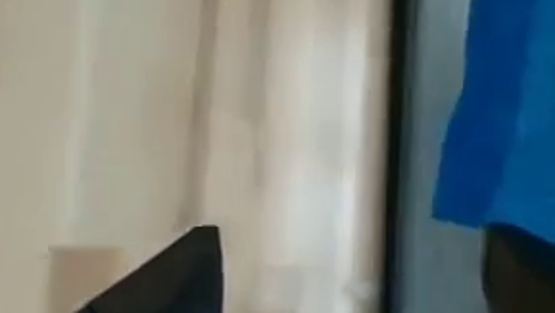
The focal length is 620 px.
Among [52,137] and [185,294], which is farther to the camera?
[52,137]

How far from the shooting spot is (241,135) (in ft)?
1.18

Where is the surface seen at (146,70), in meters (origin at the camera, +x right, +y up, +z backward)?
(-0.064, 0.042, -0.307)

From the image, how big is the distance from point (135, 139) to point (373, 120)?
0.22m

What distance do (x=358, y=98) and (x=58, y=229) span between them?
0.25 m

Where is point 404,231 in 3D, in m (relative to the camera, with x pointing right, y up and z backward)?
(0.098, -0.058, -0.482)

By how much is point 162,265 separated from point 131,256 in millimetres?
221

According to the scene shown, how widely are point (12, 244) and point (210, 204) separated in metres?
0.11

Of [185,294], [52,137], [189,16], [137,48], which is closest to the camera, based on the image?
[185,294]

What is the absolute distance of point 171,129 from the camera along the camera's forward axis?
319mm

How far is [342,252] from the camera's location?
1.438 ft

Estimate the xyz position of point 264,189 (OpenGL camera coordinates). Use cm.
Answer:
(-0.8, -1.9, -37.4)

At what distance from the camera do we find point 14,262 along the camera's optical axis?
0.25m

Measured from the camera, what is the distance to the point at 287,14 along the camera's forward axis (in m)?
0.39

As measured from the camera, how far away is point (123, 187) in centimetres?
29.5

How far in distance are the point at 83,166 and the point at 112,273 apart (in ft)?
0.17

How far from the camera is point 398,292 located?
0.48 m

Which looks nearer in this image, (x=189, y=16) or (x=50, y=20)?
(x=50, y=20)

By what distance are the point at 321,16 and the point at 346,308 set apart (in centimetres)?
20.4

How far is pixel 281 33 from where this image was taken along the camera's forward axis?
389 mm

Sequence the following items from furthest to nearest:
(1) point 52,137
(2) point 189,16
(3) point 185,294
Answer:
(2) point 189,16
(1) point 52,137
(3) point 185,294

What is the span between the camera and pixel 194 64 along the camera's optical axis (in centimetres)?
33.1
